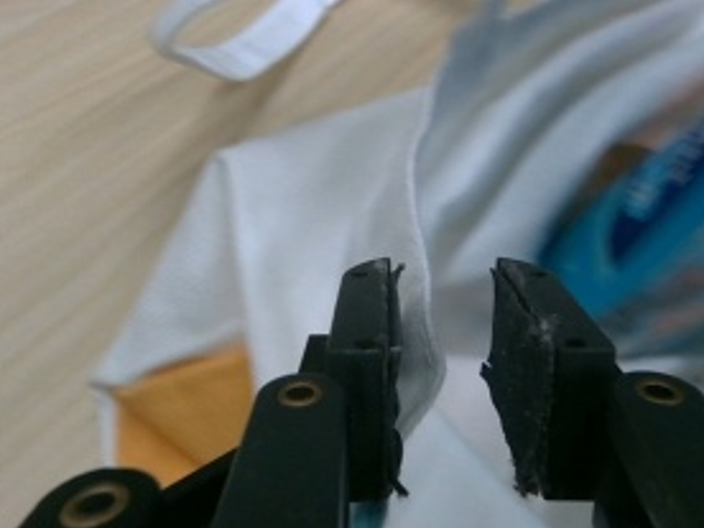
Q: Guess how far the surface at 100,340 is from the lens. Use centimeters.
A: ~20.2 cm
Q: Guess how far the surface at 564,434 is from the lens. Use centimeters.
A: ~7.5 cm
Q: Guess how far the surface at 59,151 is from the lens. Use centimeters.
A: ~23.3 cm
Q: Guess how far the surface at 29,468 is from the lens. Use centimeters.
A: ~18.1 cm
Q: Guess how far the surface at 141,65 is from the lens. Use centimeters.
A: ~26.0 cm
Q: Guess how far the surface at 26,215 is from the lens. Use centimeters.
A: ~21.8 cm
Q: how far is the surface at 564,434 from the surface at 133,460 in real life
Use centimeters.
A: ~15.0 cm
